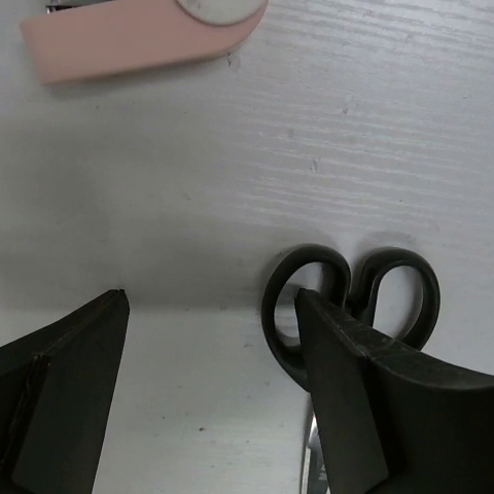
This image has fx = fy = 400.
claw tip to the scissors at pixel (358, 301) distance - 2 inches.
